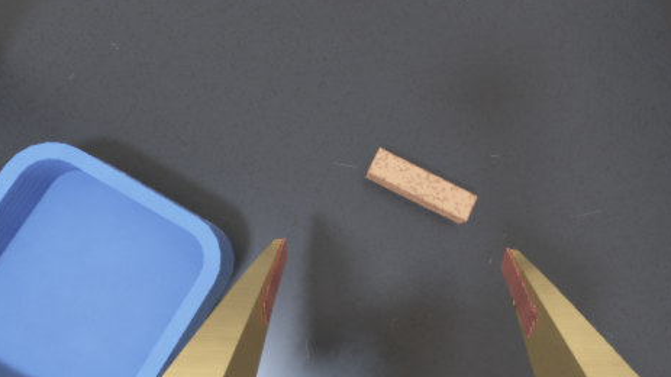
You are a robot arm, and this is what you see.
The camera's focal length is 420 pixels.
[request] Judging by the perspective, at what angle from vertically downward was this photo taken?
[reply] Approximately 11°
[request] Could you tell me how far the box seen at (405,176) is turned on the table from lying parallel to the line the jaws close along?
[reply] Approximately 23°
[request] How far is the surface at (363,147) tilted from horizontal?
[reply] Approximately 0°
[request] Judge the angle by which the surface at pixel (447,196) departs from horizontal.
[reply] Approximately 0°
